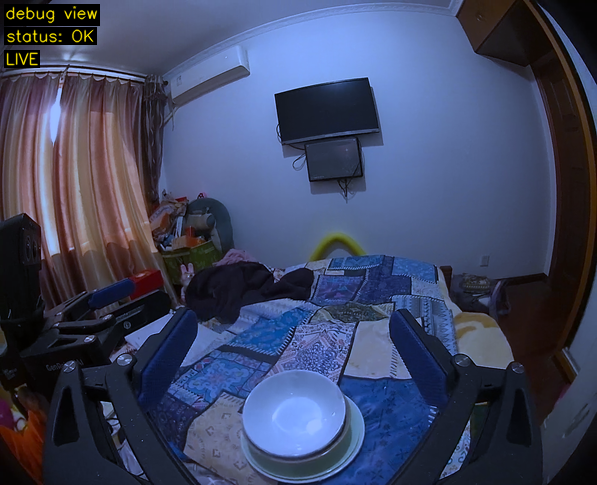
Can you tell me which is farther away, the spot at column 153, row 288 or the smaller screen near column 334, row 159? the smaller screen near column 334, row 159
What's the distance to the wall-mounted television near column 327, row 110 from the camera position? approximately 1.33 m
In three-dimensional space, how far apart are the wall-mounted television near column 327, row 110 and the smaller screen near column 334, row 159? approximately 0.35 m
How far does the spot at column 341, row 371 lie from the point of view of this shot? approximately 0.38 m
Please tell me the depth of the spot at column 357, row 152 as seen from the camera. approximately 1.36 m
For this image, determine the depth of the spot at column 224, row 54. approximately 1.33 m
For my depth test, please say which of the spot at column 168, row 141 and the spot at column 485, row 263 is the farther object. the spot at column 168, row 141
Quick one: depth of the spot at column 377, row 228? approximately 1.54 m
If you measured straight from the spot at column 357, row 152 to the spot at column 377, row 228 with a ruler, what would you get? approximately 0.55 m
